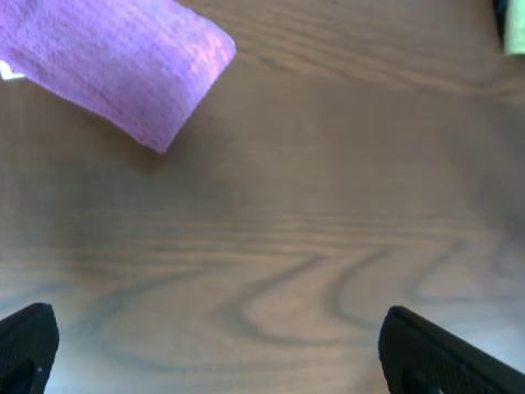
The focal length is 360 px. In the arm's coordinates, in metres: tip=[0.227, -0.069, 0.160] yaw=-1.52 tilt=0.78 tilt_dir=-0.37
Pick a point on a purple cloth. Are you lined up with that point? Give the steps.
Purple cloth: at (130, 56)
Where the gripper would land if lowered vertically: (120, 297)
Offset right in the image ≈ -0.011 m, ignoring height (the point only appears right of the landing spot because of the viewpoint)
Offset up in the image ≈ 0.165 m
Image right, in the arm's axes = (cos(yaw), sin(yaw)) = (cos(-1.52), sin(-1.52)) = (0.051, -0.999)
Image up, in the arm's axes = (-sin(yaw), cos(yaw)) = (0.999, 0.051)
Move = offset right · image right + offset up · image up = -0.011 · (0.051, -0.999) + 0.165 · (0.999, 0.051) = (0.164, 0.019) m
Goal = tip + move = (0.227, -0.069) + (0.164, 0.019) = (0.391, -0.050) m
Distance to move = √(0.164² + 0.019²) = 0.165 m
Lined up (within 0.02 m)? 0.165 ≥ 0.02, so no
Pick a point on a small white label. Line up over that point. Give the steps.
Small white label: at (9, 74)
Where the gripper would land if lowered vertically: (120, 297)
Offset right in the image ≈ -0.089 m
Offset up in the image ≈ 0.154 m
Image right, in the arm's axes = (cos(yaw), sin(yaw)) = (cos(-1.52), sin(-1.52)) = (0.051, -0.999)
Image up, in the arm's axes = (-sin(yaw), cos(yaw)) = (0.999, 0.051)
Move = offset right · image right + offset up · image up = -0.089 · (0.051, -0.999) + 0.154 · (0.999, 0.051) = (0.149, 0.097) m
Goal = tip + move = (0.227, -0.069) + (0.149, 0.097) = (0.376, 0.028) m
Distance to move = √(0.149² + 0.097²) = 0.178 m
Lined up to begin with (within 0.02 m)? 0.178 ≥ 0.02, so no
